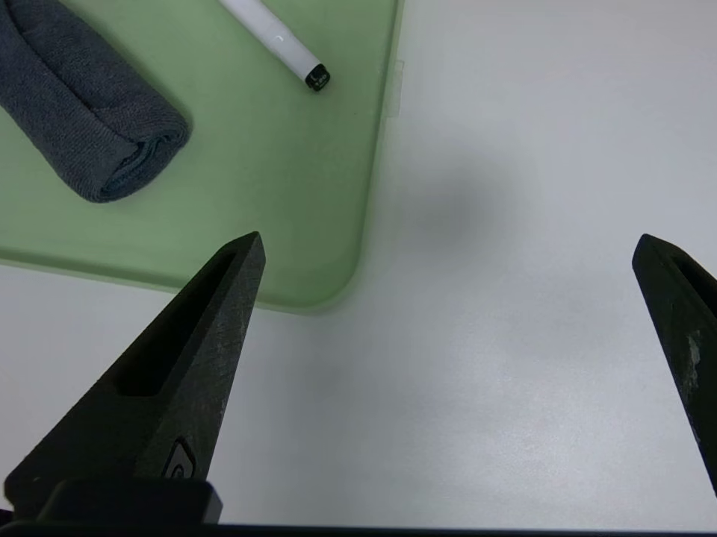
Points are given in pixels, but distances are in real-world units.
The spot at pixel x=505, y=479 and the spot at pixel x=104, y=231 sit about 0.26 meters from each other.
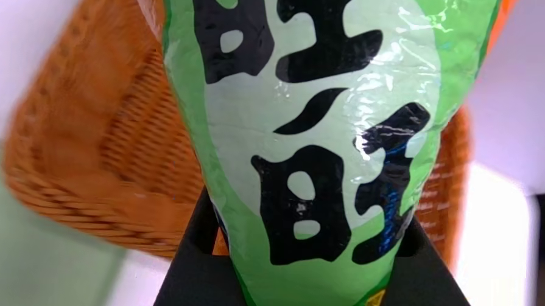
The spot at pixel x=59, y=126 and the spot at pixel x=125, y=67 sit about 0.08 meters from each other.
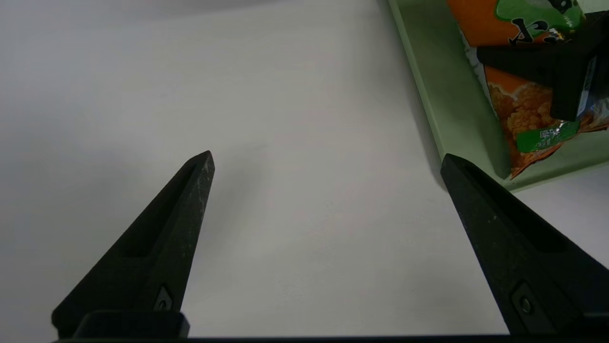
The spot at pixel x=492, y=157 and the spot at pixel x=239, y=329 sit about 0.26 meters from each other.
